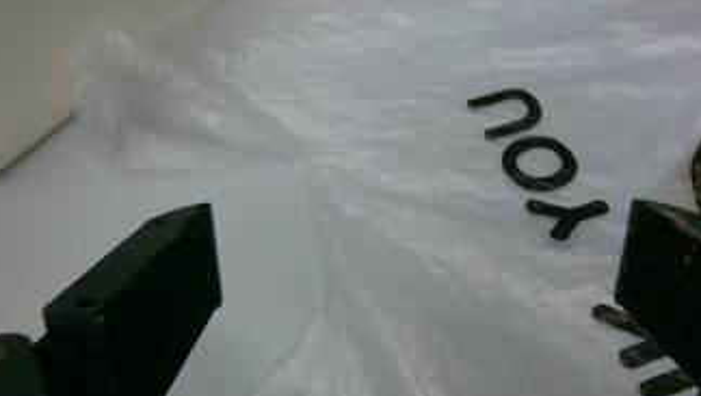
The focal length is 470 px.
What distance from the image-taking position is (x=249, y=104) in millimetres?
223

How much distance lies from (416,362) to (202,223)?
0.086 meters

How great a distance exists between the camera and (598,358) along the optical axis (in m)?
0.139

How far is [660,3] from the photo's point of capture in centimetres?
21.9

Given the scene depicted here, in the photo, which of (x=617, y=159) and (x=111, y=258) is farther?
(x=617, y=159)

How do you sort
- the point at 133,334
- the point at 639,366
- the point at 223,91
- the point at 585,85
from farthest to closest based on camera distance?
the point at 223,91 > the point at 585,85 > the point at 639,366 > the point at 133,334

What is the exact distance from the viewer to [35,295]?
179 millimetres

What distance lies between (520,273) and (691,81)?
109mm

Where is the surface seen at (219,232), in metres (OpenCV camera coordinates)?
(-0.050, 0.013, 0.184)

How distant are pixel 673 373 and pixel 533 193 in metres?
0.072

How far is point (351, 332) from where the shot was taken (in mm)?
154

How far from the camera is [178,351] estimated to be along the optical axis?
82mm

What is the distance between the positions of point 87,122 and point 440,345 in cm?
18.6

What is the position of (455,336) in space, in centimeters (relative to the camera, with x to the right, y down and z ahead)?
(3.4, 4.4, 14.9)

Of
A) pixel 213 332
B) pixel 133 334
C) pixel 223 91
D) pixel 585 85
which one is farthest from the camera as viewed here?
pixel 223 91

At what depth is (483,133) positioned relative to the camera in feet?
0.629

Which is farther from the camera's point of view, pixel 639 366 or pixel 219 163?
pixel 219 163

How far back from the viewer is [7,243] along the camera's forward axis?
0.639ft

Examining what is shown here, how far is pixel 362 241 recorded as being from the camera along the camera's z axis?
17.2cm

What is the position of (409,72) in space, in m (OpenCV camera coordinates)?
(0.028, -0.059, 0.221)

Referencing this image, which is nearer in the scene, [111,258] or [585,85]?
[111,258]

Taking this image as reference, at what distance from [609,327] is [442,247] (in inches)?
2.30

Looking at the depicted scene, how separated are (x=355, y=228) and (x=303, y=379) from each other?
0.056m
